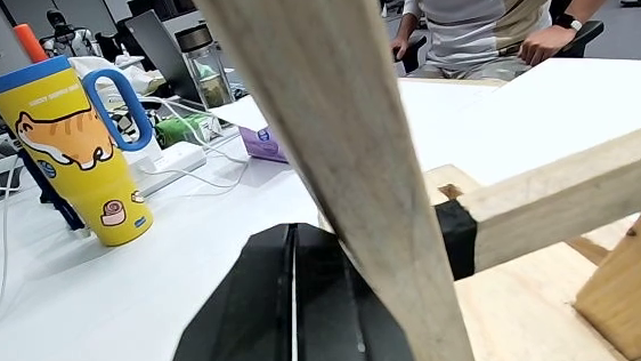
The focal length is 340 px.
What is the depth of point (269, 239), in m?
0.084
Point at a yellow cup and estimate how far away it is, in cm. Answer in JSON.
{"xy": [67, 133], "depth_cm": 35.4}
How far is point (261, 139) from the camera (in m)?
0.501
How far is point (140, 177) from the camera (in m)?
0.508
